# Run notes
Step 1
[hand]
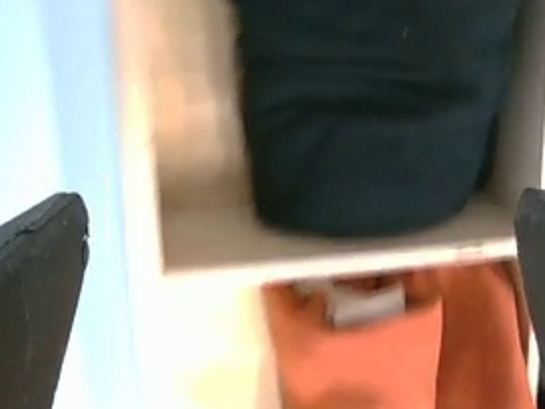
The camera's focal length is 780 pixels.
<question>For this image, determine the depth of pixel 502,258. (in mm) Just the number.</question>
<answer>233</answer>
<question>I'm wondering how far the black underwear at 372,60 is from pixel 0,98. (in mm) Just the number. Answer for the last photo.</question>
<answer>109</answer>
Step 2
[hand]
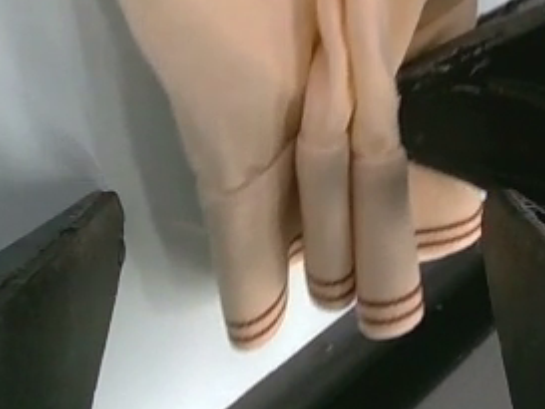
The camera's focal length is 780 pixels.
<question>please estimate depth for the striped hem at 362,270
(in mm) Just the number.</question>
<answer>157</answer>
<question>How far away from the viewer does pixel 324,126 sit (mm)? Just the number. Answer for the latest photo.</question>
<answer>146</answer>
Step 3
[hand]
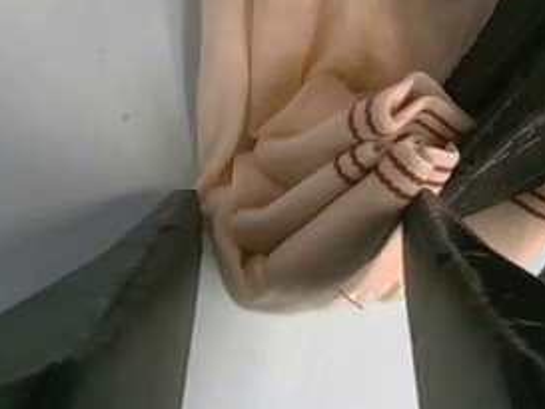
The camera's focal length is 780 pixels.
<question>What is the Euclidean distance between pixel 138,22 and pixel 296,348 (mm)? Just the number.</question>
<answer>82</answer>
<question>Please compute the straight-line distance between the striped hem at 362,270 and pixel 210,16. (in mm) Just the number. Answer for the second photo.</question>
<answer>58</answer>
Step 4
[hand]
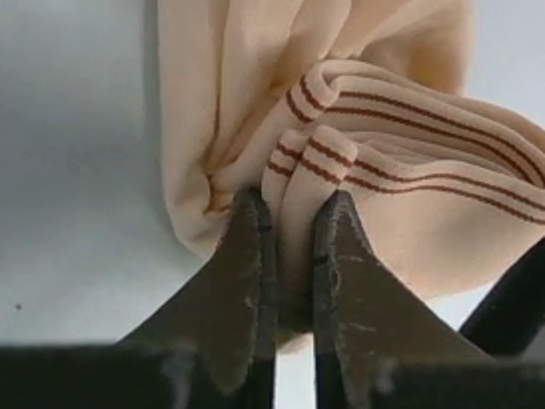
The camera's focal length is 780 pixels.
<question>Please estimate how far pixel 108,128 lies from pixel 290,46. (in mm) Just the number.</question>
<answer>36</answer>
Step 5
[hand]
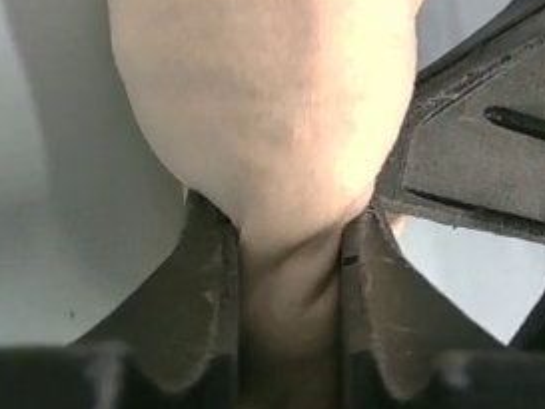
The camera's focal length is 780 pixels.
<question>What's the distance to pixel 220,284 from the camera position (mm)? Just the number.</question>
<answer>99</answer>
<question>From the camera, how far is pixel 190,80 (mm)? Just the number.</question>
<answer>123</answer>
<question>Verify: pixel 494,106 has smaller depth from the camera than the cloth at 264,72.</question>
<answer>No</answer>
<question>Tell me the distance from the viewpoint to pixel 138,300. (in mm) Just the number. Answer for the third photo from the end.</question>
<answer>98</answer>
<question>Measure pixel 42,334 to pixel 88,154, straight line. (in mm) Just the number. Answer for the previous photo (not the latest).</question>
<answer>33</answer>
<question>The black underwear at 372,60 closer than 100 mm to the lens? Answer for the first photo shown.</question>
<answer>No</answer>
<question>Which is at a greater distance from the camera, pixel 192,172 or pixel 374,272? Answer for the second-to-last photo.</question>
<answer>pixel 192,172</answer>
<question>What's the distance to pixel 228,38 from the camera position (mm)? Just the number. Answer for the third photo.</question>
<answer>151</answer>
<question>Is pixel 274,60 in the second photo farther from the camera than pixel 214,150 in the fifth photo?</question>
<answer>Yes</answer>
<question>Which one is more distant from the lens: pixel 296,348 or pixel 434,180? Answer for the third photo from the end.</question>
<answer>pixel 296,348</answer>
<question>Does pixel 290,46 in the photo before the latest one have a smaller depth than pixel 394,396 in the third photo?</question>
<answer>Yes</answer>
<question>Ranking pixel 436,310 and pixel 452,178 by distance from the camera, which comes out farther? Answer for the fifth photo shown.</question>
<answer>pixel 452,178</answer>
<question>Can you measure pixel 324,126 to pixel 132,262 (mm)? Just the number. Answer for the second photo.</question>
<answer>50</answer>
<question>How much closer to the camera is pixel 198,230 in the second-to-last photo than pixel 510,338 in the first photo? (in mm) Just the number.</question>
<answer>78</answer>
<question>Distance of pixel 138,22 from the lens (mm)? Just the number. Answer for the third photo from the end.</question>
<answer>147</answer>
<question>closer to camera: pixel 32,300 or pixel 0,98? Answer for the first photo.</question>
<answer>pixel 32,300</answer>
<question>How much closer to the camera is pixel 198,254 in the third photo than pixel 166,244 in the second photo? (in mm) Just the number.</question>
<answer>23</answer>
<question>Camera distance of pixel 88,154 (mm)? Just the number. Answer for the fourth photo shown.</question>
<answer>141</answer>
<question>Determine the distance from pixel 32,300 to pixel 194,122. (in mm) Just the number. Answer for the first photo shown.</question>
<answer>123</answer>
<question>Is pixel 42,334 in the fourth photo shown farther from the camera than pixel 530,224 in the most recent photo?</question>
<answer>No</answer>
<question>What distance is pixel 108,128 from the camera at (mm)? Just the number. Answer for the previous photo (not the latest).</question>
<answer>142</answer>
